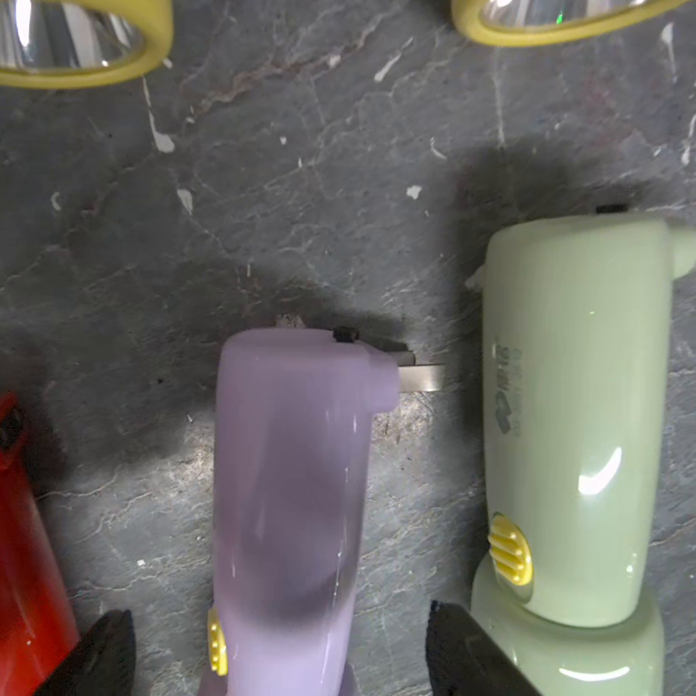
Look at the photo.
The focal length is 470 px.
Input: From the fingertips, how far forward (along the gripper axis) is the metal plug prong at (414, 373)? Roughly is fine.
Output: roughly 5 cm
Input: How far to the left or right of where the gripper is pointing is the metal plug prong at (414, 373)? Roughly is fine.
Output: right by 4 cm
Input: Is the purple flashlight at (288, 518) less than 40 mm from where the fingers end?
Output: yes
